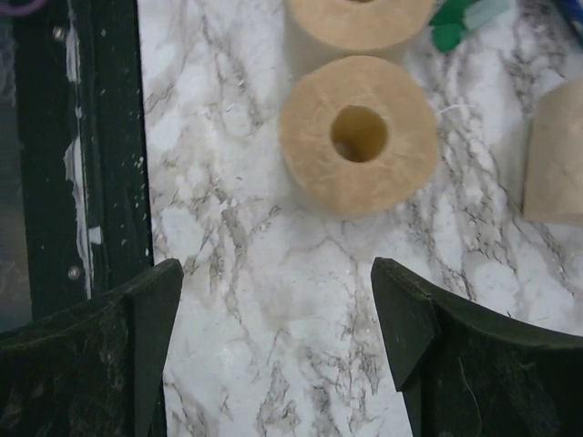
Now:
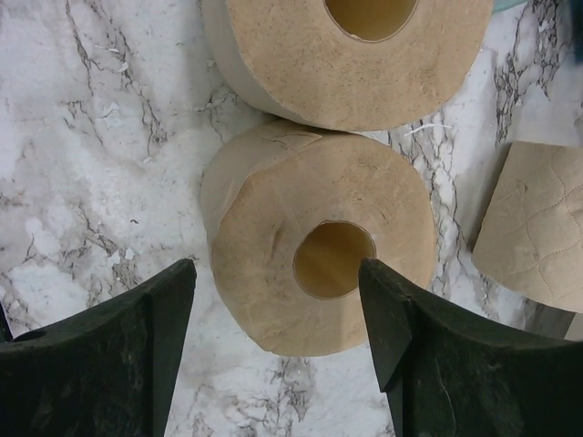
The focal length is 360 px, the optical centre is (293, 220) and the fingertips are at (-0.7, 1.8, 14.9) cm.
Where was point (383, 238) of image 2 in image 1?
[393, 119]
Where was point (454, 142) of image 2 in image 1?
[481, 118]
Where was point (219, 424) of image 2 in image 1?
[295, 379]
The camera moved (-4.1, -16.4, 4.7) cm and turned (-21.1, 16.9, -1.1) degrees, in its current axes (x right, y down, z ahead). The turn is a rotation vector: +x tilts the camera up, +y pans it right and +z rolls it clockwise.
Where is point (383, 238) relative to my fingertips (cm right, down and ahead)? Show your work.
In image 1: (393, 119)
Lens distortion: small
Corrected for the turn = (393, 119) rotated by (21.1, -16.9, 1.1) degrees = (295, -40)
Disparity in y = -40 - 238 = -278 px
Pixels from centre = -40 - 220 = -260 px
Depth = (focal length * move down - pixels from centre * move ahead) / disparity = (360 * (-16.4) - (-260) * 4.7) / (-278) = (-5904 - (-1222)) / (-278) = -4682 / (-278) = 16.8 cm
Right of the camera = (x - centre x) * depth / focal length = (383 - 293) * 16.8 / 360 = 4.2 cm
Down from the camera = (y - centre y) * depth / focal length = (238 - 220) * 16.8 / 360 = 0.8 cm
From the fingertips = (right, down, depth) - fingertips = (4.2, 0.8, 16.8) - (-0.7, 1.8, 14.9) = (4.9, -1.0, 1.9) cm
If I closed now, would that point be between the fingertips? no
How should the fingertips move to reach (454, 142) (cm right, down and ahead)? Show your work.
In image 1: (481, 118)
Lens distortion: small
Corrected for the turn = (481, 118) rotated by (21.1, -16.9, 1.1) degrees = (385, -25)
Disparity in y = -25 - 142 = -167 px
Pixels from centre = -25 - 220 = -245 px
Depth = (focal length * move down - pixels from centre * move ahead) / disparity = (360 * (-16.4) - (-245) * 4.7) / (-167) = (-5904 - (-1151.5)) / (-167) = -4752.5 / (-167) = 28.5 cm
Right of the camera = (x - centre x) * depth / focal length = (454 - 293) * 28.5 / 360 = 12.7 cm
Down from the camera = (y - centre y) * depth / focal length = (142 - 220) * 28.5 / 360 = -6.2 cm
From the fingertips = (right, down, depth) - fingertips = (12.7, -6.2, 28.5) - (-0.7, 1.8, 14.9) = (13.4, -8.0, 13.6) cm
If I closed now, would that point be between the fingertips? no
